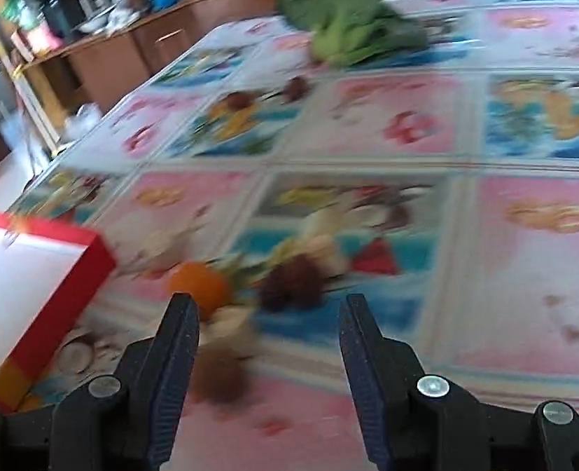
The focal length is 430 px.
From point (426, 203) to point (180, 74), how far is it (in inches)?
16.79

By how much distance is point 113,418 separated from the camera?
0.231 feet

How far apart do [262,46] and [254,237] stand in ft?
1.226

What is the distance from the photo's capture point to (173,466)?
169 millimetres

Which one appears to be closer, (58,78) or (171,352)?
(171,352)

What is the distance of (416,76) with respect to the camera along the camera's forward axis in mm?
359

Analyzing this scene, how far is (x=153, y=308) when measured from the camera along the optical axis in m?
0.247

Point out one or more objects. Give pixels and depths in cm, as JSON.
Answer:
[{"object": "leafy green vegetable", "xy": [342, 17], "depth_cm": 38.1}]

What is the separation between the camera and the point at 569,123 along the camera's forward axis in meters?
0.249

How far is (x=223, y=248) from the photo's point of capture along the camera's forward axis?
0.885 ft

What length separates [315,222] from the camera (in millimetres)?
261

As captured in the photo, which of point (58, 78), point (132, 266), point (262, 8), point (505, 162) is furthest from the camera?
point (58, 78)

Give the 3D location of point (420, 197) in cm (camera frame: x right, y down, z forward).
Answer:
(7.8, -2.2, 24.8)

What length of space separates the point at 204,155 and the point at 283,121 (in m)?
0.075

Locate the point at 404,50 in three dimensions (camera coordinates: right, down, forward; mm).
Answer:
(121, -188, 407)

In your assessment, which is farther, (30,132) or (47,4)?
(30,132)

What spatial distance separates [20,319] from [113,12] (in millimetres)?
1440

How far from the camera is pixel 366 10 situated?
36.8cm
